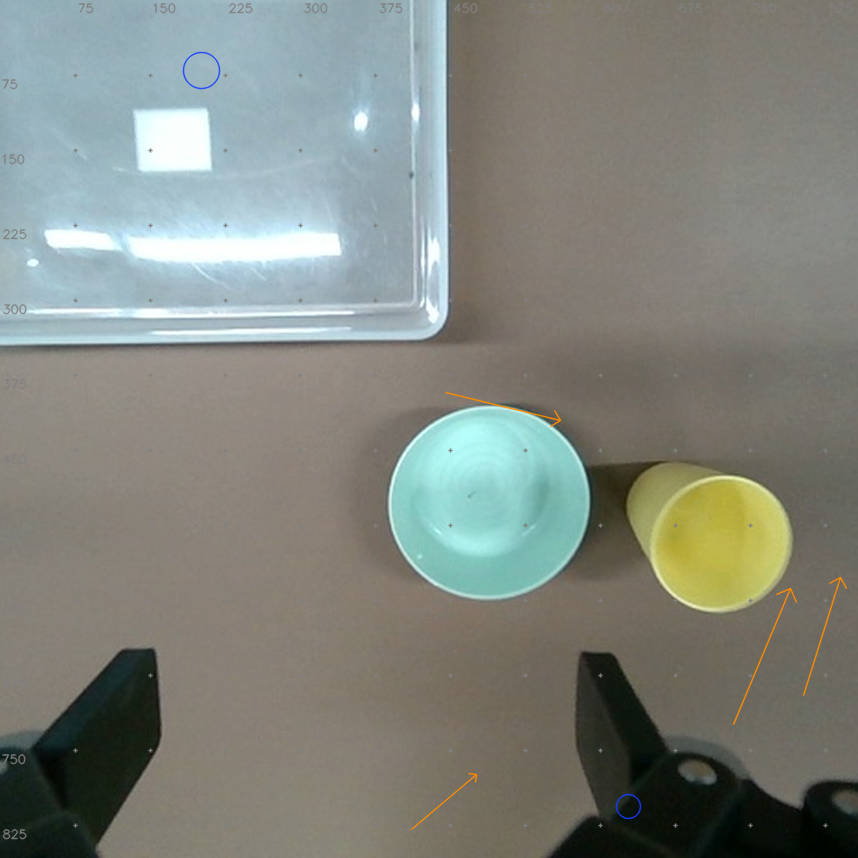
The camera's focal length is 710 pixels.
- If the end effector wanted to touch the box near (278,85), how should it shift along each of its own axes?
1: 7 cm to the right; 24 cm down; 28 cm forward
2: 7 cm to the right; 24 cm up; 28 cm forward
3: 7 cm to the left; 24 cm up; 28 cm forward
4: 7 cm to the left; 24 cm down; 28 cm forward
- 3
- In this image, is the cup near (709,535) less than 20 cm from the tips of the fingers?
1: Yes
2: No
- 2
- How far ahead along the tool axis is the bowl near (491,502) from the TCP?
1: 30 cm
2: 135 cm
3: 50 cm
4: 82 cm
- 1
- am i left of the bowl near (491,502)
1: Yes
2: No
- 1
